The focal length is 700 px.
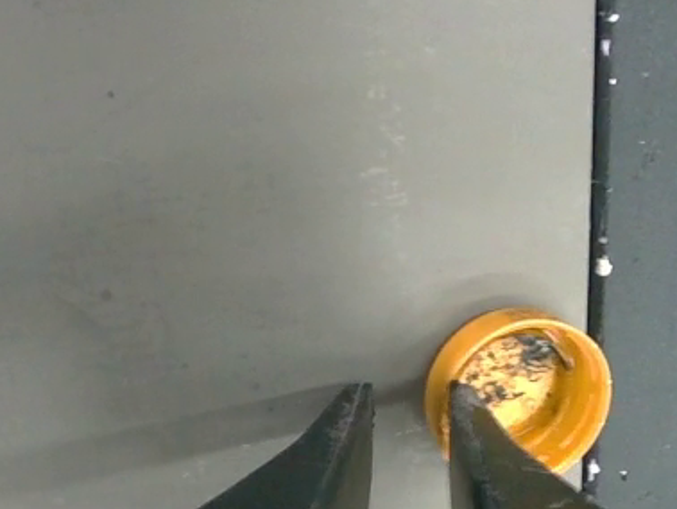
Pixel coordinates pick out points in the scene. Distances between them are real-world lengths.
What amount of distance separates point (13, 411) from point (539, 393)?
110 mm

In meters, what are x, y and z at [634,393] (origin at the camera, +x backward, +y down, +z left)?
(-0.162, 0.034, -0.072)

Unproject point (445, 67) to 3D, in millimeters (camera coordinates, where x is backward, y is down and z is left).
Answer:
(-134, -35, -20)

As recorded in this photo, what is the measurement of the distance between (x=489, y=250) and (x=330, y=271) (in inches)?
1.35

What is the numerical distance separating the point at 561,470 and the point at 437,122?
0.278 ft

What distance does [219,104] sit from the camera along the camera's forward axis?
129 millimetres

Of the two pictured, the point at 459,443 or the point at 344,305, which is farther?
the point at 344,305

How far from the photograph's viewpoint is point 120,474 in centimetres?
14.4

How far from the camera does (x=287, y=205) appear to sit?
0.136 m

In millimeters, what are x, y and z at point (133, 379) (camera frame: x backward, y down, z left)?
(-139, 24, 40)

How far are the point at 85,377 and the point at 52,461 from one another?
1.9cm

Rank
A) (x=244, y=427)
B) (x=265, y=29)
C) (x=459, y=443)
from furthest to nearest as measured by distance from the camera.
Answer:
(x=244, y=427), (x=265, y=29), (x=459, y=443)

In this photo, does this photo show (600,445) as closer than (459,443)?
No

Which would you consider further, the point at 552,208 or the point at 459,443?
the point at 552,208

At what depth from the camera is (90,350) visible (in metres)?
0.136

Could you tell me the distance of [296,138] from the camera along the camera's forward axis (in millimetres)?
133

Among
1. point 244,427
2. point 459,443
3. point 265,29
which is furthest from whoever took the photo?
point 244,427

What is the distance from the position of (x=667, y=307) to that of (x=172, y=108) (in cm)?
11.6

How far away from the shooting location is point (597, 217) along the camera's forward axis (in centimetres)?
14.8

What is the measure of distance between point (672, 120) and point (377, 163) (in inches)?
2.55

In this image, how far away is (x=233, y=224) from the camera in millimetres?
135

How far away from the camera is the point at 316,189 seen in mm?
136

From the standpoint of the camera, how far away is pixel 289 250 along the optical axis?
0.454 ft
